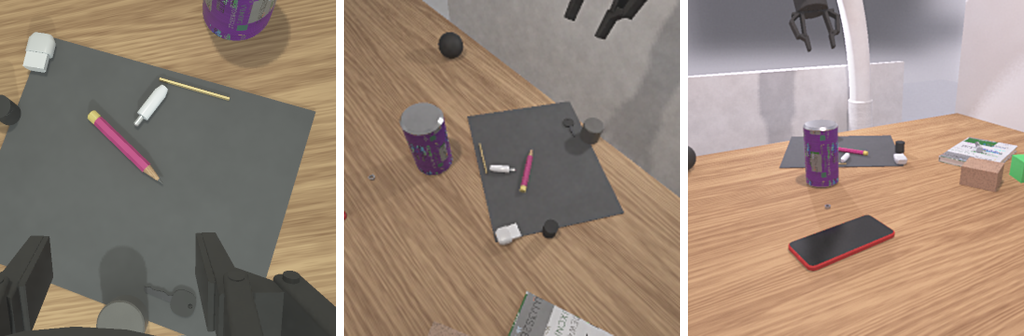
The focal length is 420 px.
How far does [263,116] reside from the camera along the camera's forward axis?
0.400m

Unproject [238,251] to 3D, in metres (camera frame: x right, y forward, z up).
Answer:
(0.062, 0.382, -0.074)

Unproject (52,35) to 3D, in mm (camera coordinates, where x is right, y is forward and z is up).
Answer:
(-115, 413, 131)

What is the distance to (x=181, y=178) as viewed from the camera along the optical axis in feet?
1.295

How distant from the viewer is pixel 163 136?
402mm

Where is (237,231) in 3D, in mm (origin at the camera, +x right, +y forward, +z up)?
(62, 385, -57)

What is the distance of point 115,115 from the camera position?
1.337 feet

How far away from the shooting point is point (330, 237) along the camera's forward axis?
38.3cm

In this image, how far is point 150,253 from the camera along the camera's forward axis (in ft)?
1.263

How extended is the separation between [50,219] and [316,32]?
30.9 centimetres

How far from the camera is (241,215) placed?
1.269ft

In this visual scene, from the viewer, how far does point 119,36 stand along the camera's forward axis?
1.389 feet

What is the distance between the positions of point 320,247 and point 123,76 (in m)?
0.240

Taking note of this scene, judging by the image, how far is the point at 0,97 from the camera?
38.9 cm
